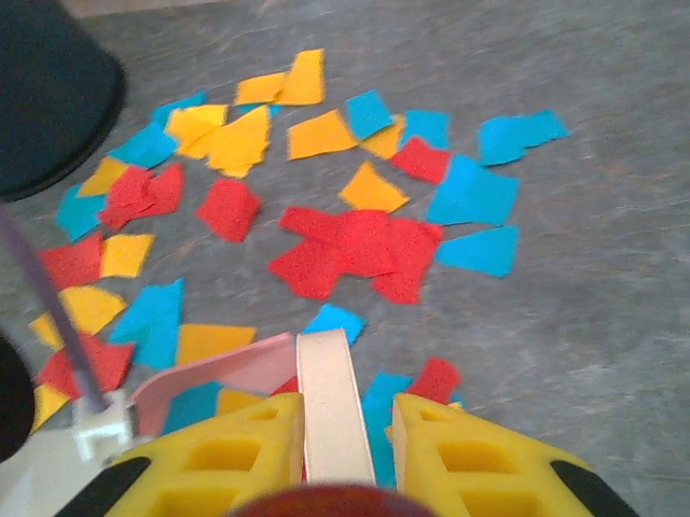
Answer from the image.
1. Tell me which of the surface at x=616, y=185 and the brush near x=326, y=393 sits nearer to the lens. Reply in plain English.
Comparing the surface at x=616, y=185 with the brush near x=326, y=393, the nearer to the camera is the brush near x=326, y=393.
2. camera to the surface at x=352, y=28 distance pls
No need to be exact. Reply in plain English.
In camera coordinates, the surface at x=352, y=28 has a depth of 0.45 meters.
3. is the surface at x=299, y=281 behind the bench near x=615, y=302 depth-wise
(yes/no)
Yes.
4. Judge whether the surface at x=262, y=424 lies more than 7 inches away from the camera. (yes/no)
No.
